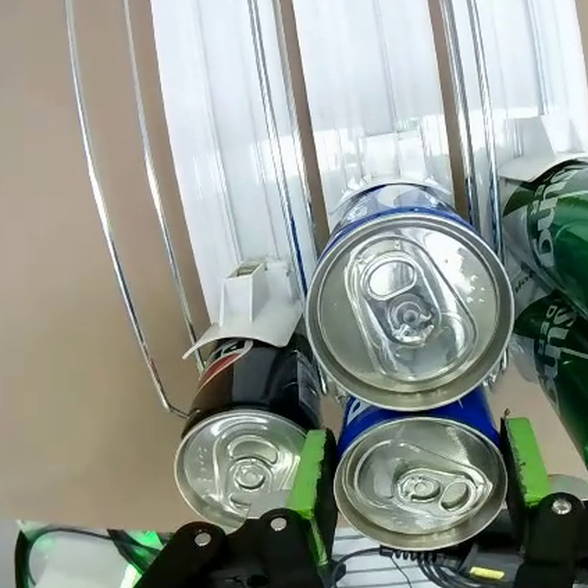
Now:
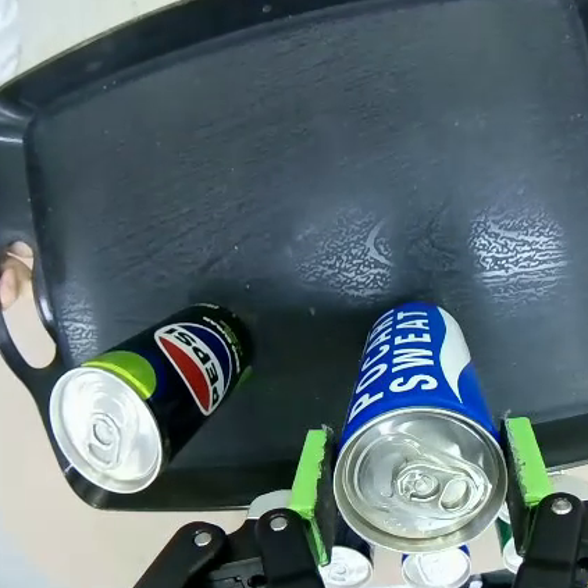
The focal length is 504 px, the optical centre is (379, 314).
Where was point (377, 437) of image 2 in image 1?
moved
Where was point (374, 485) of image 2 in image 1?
moved
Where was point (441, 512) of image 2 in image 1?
moved
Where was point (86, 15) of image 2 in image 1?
out of view
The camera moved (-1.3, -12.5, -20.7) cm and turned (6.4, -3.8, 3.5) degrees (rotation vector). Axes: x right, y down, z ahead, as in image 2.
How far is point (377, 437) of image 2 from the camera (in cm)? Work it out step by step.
Same point in image 1: it moved, so can't triangulate
Depth by eye ≈ 13.0 cm
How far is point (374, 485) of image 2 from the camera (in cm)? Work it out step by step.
Same point in image 1: it moved, so can't triangulate
Depth by eye ≈ 13.2 cm
